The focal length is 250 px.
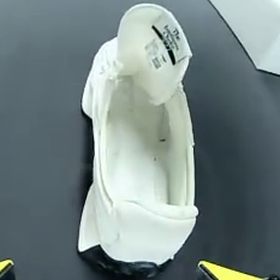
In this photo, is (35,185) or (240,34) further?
(240,34)

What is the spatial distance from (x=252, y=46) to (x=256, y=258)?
1.322 feet

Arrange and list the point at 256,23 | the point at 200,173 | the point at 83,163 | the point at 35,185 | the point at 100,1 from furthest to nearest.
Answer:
the point at 100,1 → the point at 256,23 → the point at 200,173 → the point at 83,163 → the point at 35,185

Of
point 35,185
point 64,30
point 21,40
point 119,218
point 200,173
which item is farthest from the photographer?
point 64,30

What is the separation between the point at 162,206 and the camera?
0.429 feet

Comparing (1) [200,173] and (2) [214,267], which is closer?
(2) [214,267]

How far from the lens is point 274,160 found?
327mm

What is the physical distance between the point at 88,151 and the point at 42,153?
5.1 cm

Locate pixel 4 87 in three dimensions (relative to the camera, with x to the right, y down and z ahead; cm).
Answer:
(-18.2, -7.8, 30.5)

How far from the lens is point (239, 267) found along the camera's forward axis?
0.232 m

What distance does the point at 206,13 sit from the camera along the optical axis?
558 millimetres

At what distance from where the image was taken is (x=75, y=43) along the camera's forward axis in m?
0.382

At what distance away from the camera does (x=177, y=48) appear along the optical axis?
0.177 meters

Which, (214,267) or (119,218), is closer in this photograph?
(214,267)

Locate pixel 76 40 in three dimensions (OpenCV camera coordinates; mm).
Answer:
(-100, -169, 389)

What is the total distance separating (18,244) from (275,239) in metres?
0.288

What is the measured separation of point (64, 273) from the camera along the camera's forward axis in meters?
0.196

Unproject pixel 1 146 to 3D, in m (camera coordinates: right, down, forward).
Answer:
(-0.155, 0.003, 0.255)

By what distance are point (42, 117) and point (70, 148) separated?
58 millimetres

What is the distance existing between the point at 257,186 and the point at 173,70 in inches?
7.79

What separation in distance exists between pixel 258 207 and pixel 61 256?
9.14 inches

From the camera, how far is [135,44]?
199mm

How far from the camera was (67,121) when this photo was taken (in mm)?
290
